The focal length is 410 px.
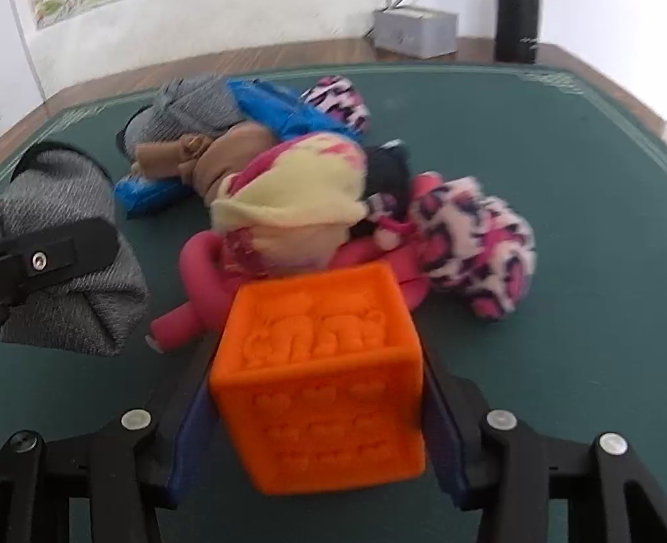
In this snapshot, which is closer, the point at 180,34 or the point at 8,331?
the point at 8,331

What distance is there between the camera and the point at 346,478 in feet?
0.354

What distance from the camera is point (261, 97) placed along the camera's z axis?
0.234 metres

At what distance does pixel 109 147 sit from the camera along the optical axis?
13.95 inches

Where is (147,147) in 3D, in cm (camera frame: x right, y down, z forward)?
(-11.4, -7.4, 22.0)

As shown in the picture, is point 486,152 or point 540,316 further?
point 486,152

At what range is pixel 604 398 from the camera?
0.141 meters

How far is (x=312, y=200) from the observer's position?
0.465 feet

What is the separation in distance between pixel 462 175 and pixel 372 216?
12.3cm

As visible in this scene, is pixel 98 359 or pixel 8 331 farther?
pixel 98 359

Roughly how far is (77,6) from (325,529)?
85.9 centimetres

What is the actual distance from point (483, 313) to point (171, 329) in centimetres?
13.6

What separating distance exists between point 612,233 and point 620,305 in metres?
0.063

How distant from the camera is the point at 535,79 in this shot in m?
0.412

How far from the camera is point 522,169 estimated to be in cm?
26.9

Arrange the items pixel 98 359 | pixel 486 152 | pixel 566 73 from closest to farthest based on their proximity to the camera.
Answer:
pixel 98 359 < pixel 486 152 < pixel 566 73

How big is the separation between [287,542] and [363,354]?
81 millimetres

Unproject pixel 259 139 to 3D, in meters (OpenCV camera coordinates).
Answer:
(-0.041, -0.073, 0.214)

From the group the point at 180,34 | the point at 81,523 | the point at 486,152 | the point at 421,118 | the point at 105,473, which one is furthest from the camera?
the point at 180,34

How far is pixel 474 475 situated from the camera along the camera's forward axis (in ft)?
0.219

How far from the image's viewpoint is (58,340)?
0.120 m

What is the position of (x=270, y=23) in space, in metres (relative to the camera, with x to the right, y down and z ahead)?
(-0.105, -0.421, 0.588)
